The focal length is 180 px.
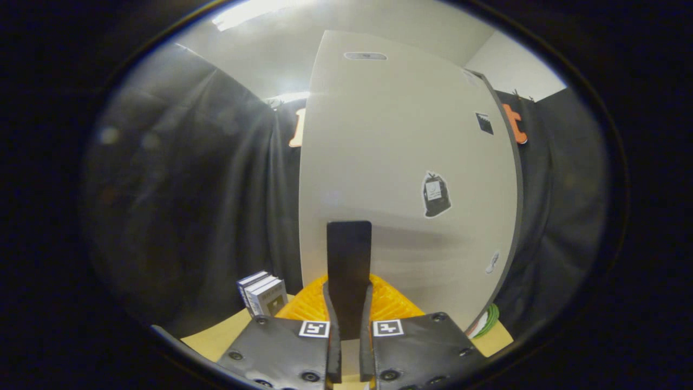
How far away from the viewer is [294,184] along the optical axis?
0.900m

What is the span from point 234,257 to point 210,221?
0.705 feet

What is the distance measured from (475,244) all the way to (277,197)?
90.6 cm

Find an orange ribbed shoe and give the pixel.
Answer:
[390,306]

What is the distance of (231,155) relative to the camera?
64.7 cm

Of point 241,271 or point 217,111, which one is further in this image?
point 241,271

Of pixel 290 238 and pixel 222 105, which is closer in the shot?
pixel 222 105

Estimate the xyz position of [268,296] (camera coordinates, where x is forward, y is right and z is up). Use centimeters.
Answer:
(47.4, -28.0, -36.5)

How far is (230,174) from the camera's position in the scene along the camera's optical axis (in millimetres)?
650

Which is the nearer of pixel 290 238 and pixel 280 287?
pixel 280 287

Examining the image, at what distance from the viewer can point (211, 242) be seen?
1.719 feet

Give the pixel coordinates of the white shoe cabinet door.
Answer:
(411, 162)

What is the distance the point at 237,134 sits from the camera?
0.665 m

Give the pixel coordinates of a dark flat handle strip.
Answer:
(349,254)

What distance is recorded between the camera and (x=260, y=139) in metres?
0.833

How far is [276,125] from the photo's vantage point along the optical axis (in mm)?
948

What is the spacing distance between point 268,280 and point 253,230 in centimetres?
35.1

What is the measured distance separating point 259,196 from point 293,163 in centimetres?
27.4

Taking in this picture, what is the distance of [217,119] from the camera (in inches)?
20.39

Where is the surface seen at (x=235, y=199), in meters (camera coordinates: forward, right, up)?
(0.679, -0.520, 0.013)
